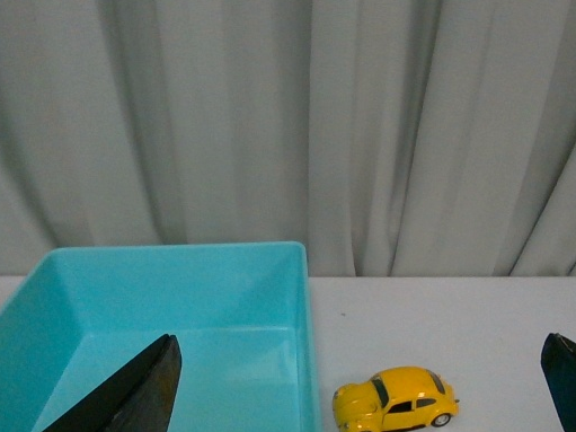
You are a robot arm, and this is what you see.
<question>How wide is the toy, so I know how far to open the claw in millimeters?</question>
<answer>About 50 millimeters.</answer>
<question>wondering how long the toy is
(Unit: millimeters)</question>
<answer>About 103 millimeters, I think.</answer>
